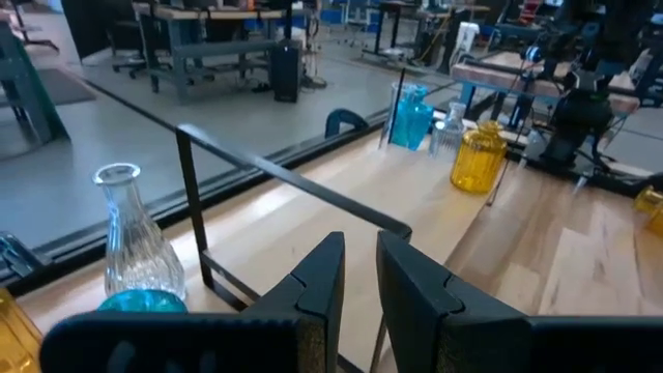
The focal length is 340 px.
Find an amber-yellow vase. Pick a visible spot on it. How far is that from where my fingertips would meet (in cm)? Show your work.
Where the fingertips would meet: pixel (364, 247), depth ~ 11.0 cm
Amber-yellow vase: pixel (482, 150), depth ~ 44.3 cm
Ahead = object depth - fingertip depth = 44.3 - 11.0 = 33.3 cm
Right of the fingertips ~ 18.7 cm
Down from the fingertips ~ -7.0 cm
Total distance = sqrt(ahead**2 + right**2 + down**2) = sqrt(33.3**2 + 18.7**2 + (-7.0)**2) = 38.8 cm
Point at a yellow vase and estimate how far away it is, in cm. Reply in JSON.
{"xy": [19, 333], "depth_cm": 23.1}
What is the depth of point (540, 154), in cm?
68.7
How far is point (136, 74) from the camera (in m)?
4.221
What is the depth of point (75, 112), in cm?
299.1
